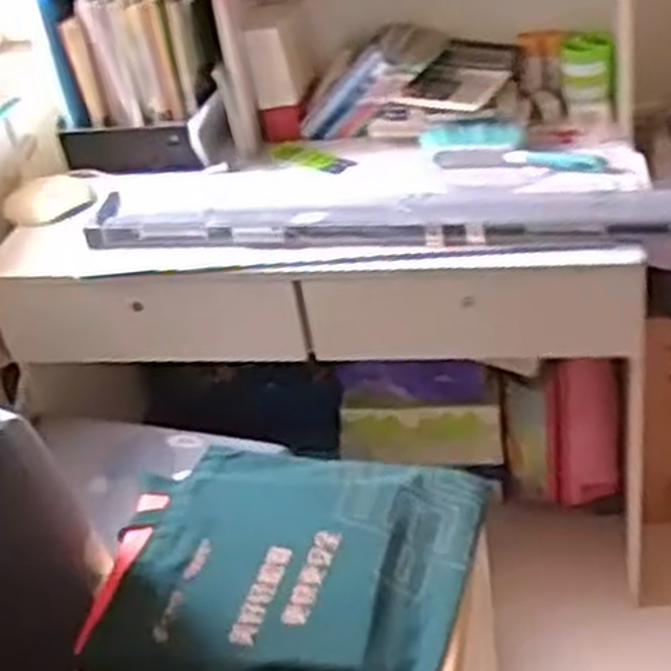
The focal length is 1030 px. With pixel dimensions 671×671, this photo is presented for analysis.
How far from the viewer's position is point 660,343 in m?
1.77

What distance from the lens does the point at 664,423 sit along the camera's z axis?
1792mm

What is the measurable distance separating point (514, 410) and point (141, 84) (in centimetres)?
87.1

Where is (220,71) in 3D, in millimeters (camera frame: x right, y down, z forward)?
(-194, -448, 1753)

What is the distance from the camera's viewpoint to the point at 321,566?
1108mm

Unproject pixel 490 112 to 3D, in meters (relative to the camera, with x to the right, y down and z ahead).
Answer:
(0.260, -0.374, 1.701)

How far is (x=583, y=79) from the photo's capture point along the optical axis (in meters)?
1.72

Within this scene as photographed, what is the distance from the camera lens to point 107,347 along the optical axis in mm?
1736

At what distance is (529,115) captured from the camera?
1.78 meters

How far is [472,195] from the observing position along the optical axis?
4.884 ft

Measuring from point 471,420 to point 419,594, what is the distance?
0.84 metres

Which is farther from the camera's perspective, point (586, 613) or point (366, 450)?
point (366, 450)

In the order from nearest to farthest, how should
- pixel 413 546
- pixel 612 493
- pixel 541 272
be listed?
pixel 413 546 < pixel 541 272 < pixel 612 493

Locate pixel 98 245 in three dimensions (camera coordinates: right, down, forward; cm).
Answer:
(-36.3, -14.1, 162.8)

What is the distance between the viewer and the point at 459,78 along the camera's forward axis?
1.71 meters

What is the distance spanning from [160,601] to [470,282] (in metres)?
0.64

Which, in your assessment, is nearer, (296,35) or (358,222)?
(358,222)

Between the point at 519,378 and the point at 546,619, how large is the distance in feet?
1.35

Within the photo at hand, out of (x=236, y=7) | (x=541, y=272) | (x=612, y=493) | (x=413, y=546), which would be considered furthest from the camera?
(x=612, y=493)

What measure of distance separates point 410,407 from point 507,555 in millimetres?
311

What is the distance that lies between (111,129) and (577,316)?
0.89m

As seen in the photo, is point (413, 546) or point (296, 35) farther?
point (296, 35)

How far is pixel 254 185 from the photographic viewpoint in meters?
1.74
